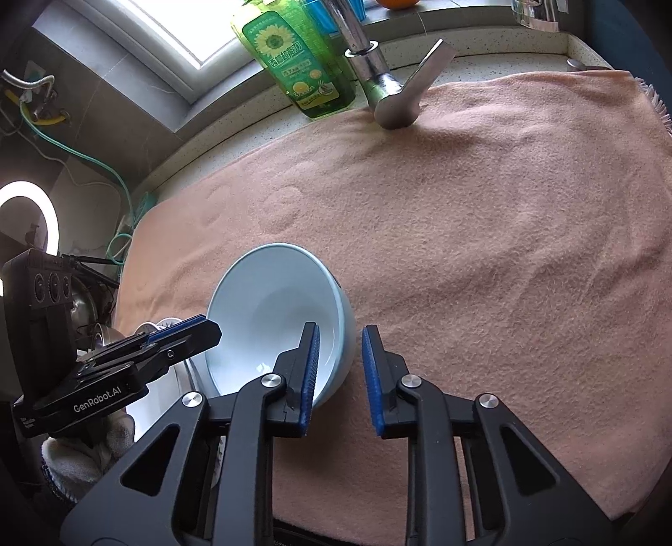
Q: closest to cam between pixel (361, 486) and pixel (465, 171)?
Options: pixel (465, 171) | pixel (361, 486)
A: pixel (361, 486)
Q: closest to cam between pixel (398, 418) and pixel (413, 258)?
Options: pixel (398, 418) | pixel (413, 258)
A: pixel (398, 418)
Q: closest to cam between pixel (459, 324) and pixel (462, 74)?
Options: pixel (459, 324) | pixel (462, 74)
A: pixel (459, 324)
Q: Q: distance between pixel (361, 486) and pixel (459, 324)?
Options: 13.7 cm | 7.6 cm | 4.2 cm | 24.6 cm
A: 13.7 cm
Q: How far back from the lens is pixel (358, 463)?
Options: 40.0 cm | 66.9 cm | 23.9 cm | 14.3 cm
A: 14.3 cm
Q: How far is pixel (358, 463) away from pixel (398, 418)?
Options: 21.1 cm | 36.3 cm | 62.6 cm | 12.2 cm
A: 12.2 cm
